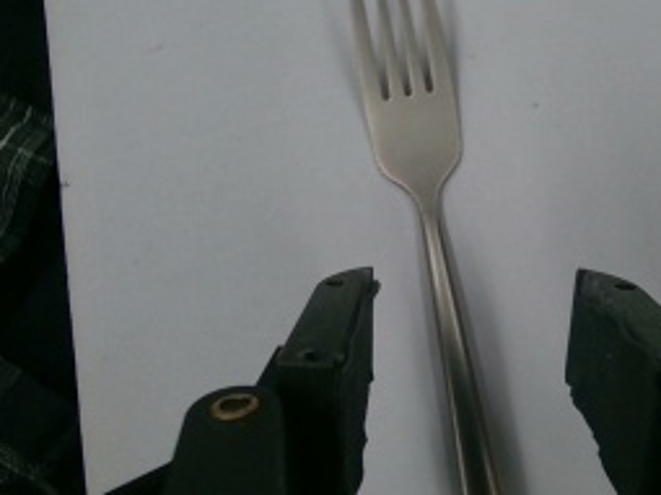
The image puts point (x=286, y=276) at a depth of 146 millimetres.
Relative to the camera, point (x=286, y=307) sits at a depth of 144 millimetres.
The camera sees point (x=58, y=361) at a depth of 223 millimetres.
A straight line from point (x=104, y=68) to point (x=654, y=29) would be 152 millimetres long.
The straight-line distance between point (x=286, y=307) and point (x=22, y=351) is 133 millimetres.
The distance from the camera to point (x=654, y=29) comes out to 143 millimetres.
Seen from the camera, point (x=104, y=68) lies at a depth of 170 millimetres.
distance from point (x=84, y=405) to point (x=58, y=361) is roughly 85 millimetres
